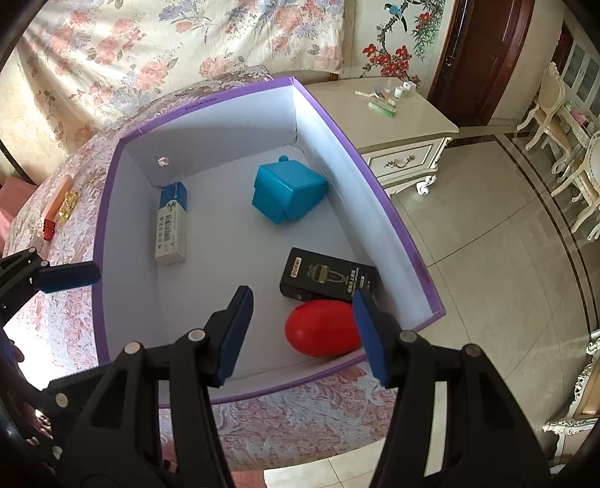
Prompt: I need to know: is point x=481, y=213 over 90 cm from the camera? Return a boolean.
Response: True

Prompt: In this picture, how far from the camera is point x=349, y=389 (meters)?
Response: Around 0.218 m

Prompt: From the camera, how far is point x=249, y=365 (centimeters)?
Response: Around 20.6 cm

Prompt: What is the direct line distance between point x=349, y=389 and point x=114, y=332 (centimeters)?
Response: Around 24.5 cm

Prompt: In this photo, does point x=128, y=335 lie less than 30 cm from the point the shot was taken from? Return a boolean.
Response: True

